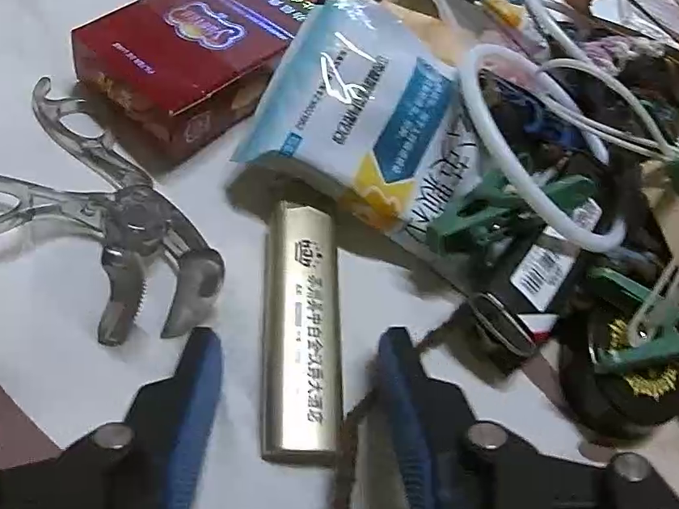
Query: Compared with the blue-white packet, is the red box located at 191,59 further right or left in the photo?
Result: Left.
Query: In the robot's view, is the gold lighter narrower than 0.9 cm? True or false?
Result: False.
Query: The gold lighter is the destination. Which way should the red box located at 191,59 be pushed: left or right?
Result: Right.
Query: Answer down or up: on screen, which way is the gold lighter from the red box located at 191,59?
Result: Down.
